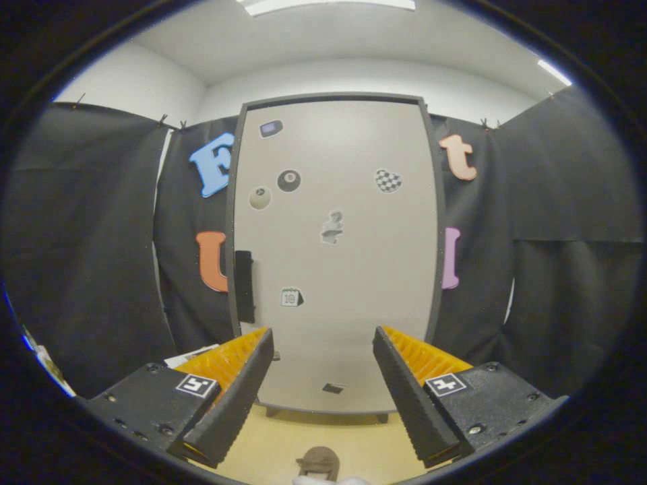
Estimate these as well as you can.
- Checking: how far is the black handle located at [244, 286] from the shoe cabinet located at [335, 256]? (in centimetres)
- 21.2 cm or so.
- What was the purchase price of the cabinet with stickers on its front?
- The photo cannot tell.
- I need to know: is the point at [472, 209] over 60 cm from the camera? (yes/no)
- yes
- What is the depth value of the shoe cabinet located at [335, 256]? (in centimetres)
- Maybe 41.1 cm.
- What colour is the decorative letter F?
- Blue.
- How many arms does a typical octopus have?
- Eight.
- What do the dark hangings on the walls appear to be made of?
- Fabric.
